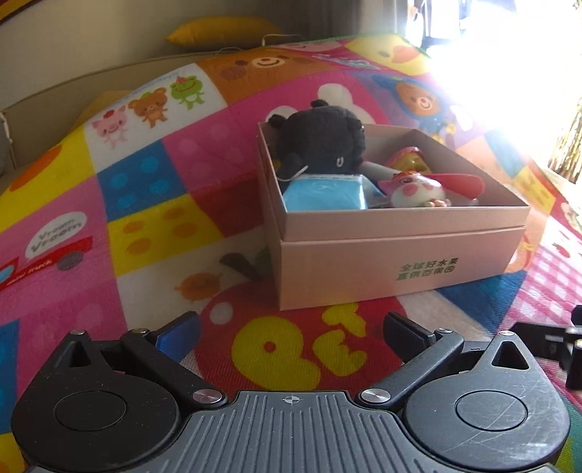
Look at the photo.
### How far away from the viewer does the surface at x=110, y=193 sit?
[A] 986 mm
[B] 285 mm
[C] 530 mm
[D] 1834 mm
[B]

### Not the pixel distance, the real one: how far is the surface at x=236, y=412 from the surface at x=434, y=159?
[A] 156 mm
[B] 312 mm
[B]

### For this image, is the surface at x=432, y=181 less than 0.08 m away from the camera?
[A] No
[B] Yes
[A]

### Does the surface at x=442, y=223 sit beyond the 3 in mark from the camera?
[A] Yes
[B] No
[A]

